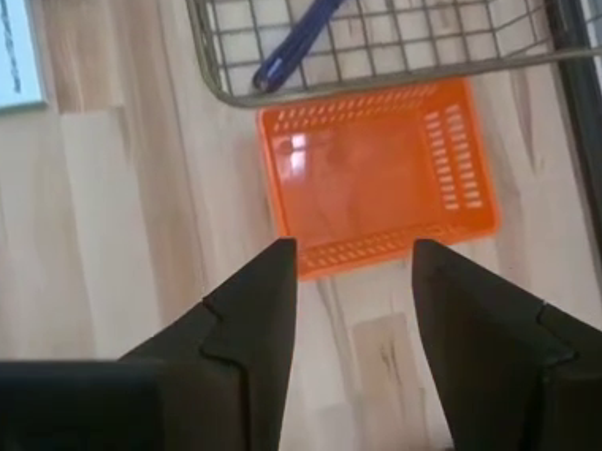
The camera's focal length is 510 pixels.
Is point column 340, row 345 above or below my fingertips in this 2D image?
below
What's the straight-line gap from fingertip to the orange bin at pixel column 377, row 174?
0.292 m
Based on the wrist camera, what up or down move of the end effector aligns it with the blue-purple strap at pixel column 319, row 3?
up: 0.035 m
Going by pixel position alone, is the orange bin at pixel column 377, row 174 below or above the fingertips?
above
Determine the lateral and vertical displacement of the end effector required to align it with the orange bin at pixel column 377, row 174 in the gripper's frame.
right: 0.043 m and down: 0.089 m
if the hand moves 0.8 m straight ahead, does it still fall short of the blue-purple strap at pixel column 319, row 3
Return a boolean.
false
